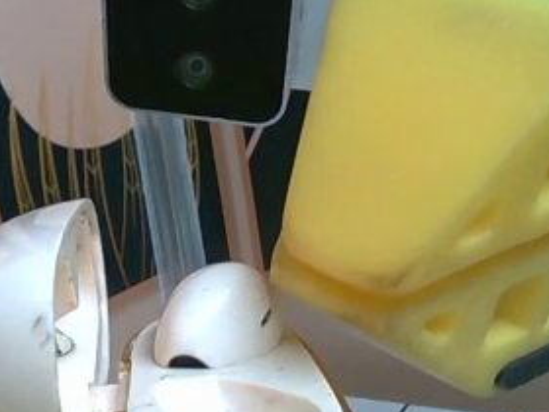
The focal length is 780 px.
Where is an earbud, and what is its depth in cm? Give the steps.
Pixel: (220, 320)
Edges: (155, 335), (270, 300)
Span in the image = √((270 − 155)² + (335 − 300)²) = 120 px
True span ≈ 1.4 cm
Distance = focal length × true span / span in the image = 780 × 1.4 / 120 = 9.1 cm
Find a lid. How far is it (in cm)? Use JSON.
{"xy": [18, 395], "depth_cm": 6.4}
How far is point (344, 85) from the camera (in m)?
0.085
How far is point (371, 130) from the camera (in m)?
0.083
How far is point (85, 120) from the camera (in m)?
0.812
